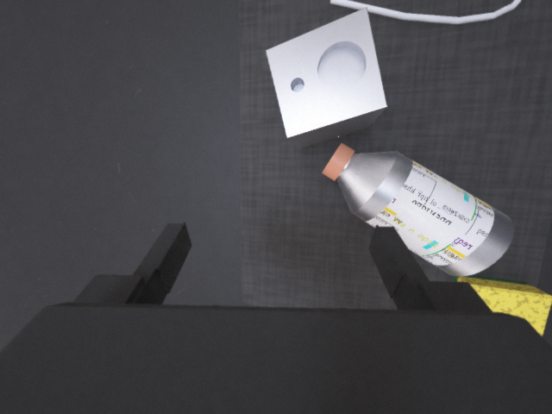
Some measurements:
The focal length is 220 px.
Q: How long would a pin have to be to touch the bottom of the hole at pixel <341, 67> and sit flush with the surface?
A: 0.7cm
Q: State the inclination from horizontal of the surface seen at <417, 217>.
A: 12°
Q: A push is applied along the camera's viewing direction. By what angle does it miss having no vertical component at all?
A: 75°
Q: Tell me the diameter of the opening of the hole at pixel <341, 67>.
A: 3.1cm
